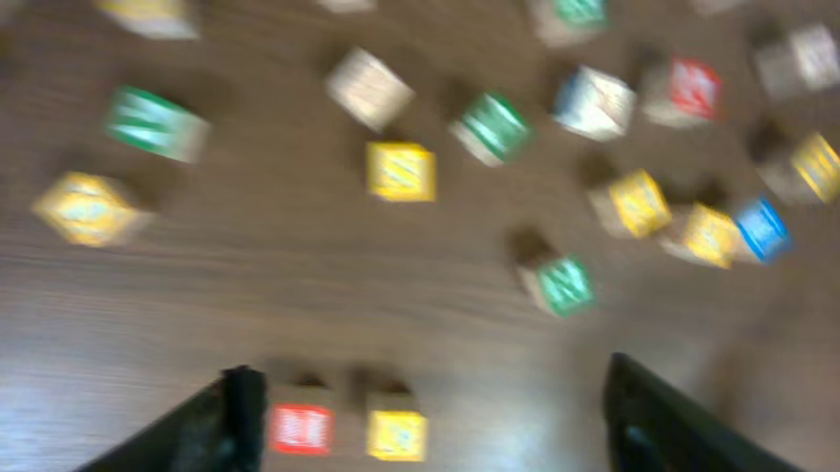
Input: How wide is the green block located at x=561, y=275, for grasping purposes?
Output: 3.2 centimeters
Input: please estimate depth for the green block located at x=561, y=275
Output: 28.1 centimeters
